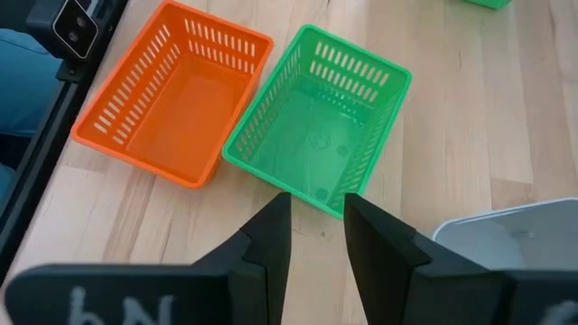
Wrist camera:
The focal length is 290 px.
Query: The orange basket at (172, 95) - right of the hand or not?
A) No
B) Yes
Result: A)
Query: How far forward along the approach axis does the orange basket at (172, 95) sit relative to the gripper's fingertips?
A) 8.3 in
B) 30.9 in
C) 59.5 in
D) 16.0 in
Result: A)
